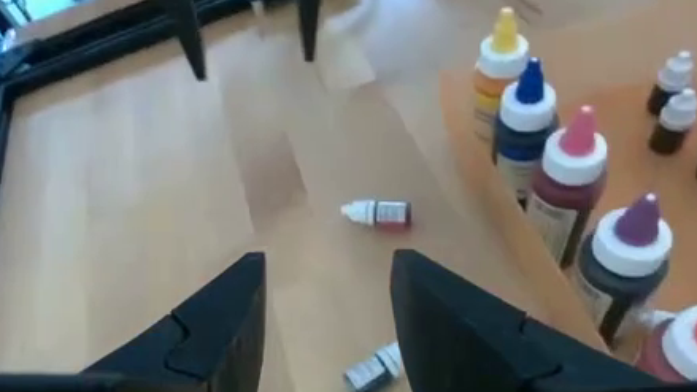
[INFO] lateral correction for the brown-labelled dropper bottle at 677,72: right
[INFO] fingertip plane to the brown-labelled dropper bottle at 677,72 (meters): 0.248
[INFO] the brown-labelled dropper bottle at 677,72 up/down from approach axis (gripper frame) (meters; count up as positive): 0.018
